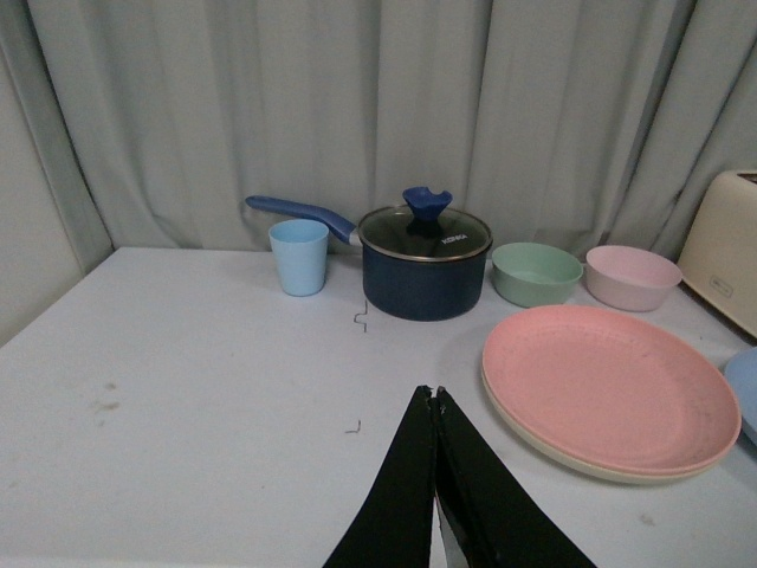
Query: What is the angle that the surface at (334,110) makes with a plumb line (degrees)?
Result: 4
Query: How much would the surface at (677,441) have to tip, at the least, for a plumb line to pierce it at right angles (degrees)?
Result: 16
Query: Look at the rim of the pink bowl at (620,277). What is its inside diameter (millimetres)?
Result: 113
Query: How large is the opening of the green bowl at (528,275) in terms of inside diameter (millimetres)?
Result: 110
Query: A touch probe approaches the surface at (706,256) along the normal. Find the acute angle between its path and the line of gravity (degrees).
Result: 87
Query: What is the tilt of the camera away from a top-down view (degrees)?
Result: 59
